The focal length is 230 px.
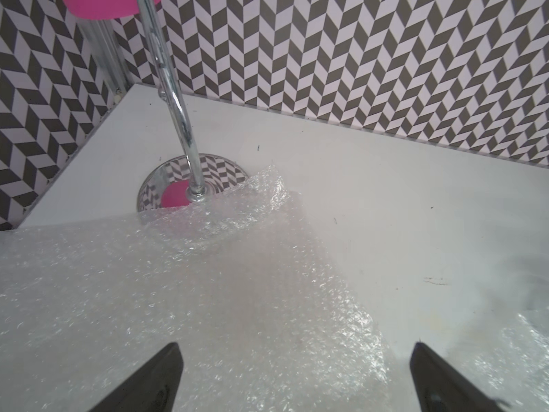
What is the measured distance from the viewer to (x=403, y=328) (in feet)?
0.842

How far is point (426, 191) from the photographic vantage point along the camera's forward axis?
1.303 ft

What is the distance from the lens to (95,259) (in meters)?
0.253

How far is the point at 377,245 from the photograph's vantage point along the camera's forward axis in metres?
0.318

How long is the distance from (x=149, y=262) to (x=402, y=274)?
0.310 meters

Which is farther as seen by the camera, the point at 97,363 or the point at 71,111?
the point at 71,111

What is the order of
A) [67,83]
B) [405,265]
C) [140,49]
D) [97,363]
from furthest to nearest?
[140,49] → [67,83] → [405,265] → [97,363]

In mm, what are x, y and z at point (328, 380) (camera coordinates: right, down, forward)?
(52, 158, 217)

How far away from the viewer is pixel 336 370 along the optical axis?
0.730 ft

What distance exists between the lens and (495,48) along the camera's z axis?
0.382m

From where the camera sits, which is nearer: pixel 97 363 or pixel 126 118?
pixel 97 363

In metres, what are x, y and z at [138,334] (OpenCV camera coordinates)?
(-0.130, 0.116, 0.218)

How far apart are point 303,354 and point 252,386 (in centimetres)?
5.5

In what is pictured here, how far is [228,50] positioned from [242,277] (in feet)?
1.222

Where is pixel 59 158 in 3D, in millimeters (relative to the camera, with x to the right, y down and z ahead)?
(-345, -71, 373)

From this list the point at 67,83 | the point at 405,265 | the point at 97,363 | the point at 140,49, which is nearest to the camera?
the point at 97,363

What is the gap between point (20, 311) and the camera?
218mm

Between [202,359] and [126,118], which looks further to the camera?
[126,118]

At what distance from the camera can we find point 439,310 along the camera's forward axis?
10.82 inches

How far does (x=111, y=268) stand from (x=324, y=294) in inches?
9.37

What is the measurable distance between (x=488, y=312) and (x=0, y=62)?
0.667 meters

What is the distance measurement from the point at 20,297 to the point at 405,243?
1.473 feet

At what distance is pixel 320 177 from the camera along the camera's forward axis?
382 millimetres
